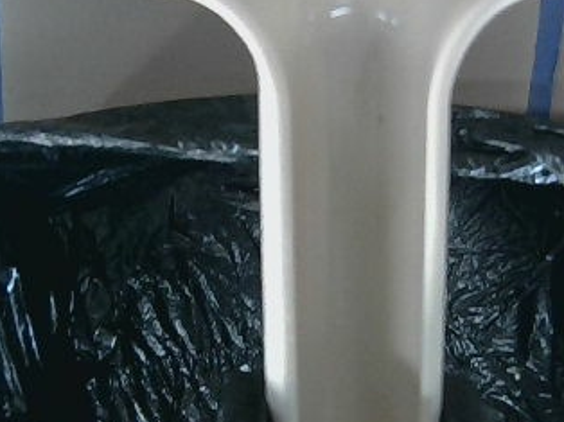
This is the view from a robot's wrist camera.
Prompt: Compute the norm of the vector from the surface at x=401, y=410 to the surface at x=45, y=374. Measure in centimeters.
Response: 25.2 cm

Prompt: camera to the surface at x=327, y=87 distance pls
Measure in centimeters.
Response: 13.8 cm

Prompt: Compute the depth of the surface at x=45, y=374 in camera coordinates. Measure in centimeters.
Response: 35.8 cm

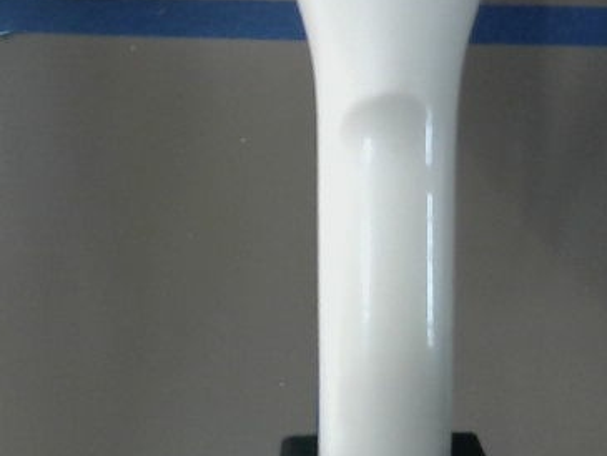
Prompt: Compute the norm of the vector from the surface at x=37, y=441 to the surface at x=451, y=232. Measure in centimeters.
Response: 17.8 cm

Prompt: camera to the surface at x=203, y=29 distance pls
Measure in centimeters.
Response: 19.2 cm

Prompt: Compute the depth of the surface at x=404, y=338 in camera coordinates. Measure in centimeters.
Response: 13.2 cm

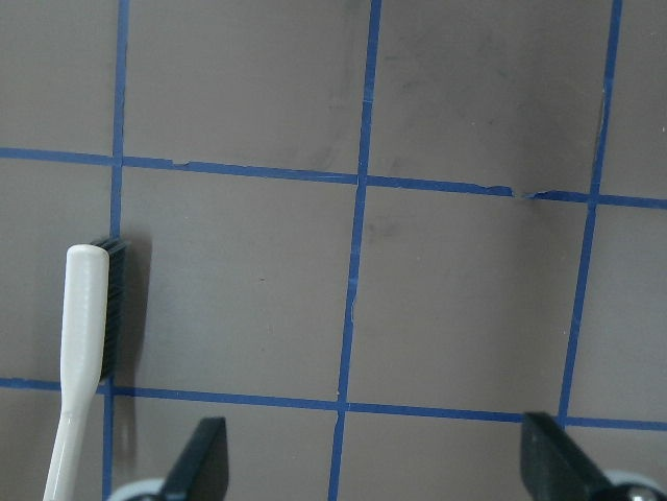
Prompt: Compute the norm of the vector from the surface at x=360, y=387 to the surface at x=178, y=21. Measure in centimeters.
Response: 40.7 cm

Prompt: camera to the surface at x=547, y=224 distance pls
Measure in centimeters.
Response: 48.8 cm

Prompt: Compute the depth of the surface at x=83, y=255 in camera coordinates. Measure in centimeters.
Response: 43.2 cm

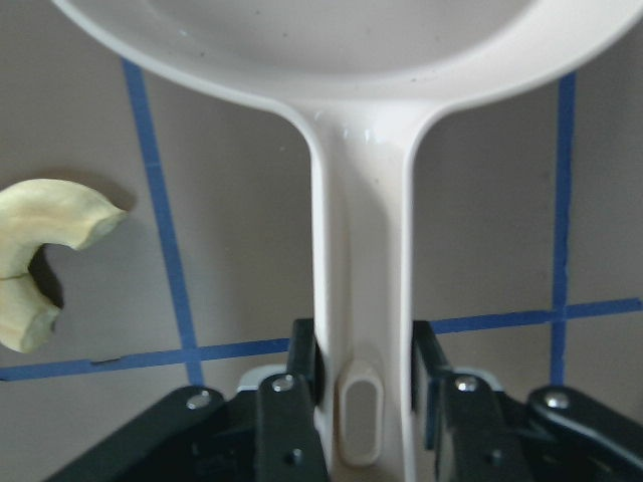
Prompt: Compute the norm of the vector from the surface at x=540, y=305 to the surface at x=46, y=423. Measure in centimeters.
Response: 31.2 cm

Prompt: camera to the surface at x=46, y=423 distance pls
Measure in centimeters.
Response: 28.4 cm

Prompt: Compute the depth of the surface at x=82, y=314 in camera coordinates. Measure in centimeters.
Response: 27.0 cm

